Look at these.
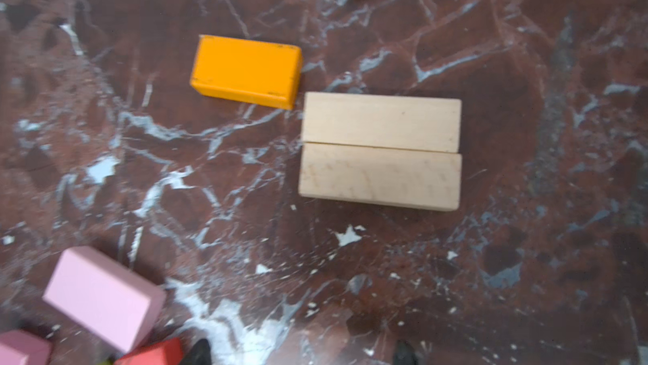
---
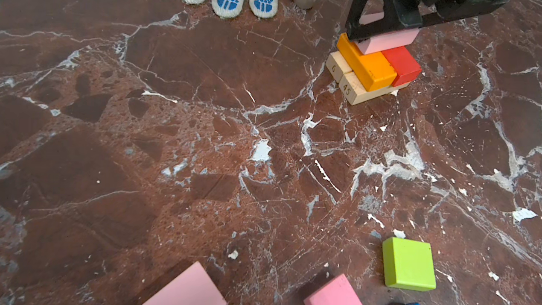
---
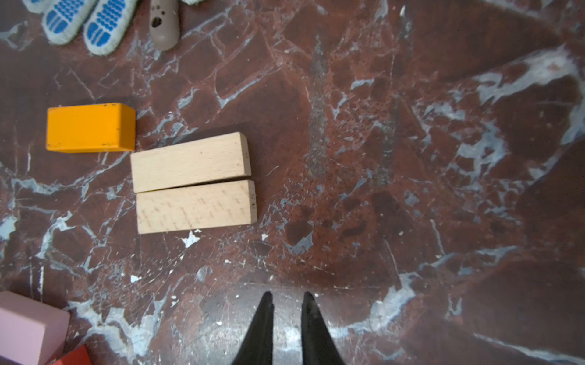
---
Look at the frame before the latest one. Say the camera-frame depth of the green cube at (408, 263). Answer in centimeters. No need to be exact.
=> 20
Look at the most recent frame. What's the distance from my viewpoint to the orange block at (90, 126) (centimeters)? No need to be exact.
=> 14
